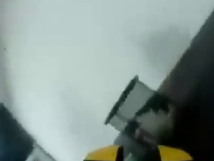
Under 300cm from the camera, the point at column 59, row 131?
yes
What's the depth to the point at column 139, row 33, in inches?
About 22.8in.
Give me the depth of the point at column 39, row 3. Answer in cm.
74.5cm from the camera.
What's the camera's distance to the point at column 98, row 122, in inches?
That's 38.9in.
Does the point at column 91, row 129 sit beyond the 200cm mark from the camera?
no
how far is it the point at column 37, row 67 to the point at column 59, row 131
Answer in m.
Approximately 0.704m.
